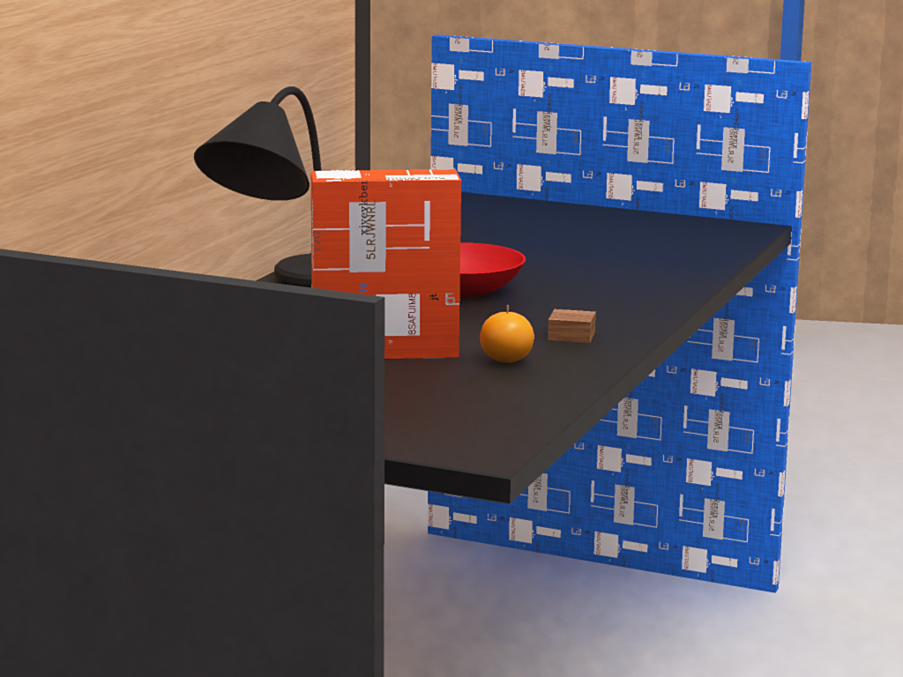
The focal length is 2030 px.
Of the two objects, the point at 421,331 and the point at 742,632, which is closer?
the point at 421,331

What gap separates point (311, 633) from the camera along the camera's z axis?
1776 mm

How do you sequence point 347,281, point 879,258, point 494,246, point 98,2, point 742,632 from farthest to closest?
point 879,258 > point 742,632 > point 494,246 > point 98,2 > point 347,281

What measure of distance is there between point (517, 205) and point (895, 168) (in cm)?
173.0

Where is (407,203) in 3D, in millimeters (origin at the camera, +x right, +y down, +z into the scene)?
(-51, -159, 2384)

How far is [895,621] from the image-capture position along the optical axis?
3188 millimetres

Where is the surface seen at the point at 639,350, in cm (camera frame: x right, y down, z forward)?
(23.0, 1.5, 248.4)

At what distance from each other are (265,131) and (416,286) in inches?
11.10

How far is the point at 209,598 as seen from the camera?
180.9 cm

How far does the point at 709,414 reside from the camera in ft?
10.668

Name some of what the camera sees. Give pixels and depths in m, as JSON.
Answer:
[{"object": "box", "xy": [393, 251], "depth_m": 2.399}]

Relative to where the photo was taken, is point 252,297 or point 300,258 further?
point 300,258

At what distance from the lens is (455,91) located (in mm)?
3275

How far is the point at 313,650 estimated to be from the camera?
5.841 feet

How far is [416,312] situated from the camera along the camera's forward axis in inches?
95.41

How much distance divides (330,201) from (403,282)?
5.18 inches

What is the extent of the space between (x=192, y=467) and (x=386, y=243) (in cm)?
67.3

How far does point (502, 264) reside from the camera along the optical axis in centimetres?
277.7
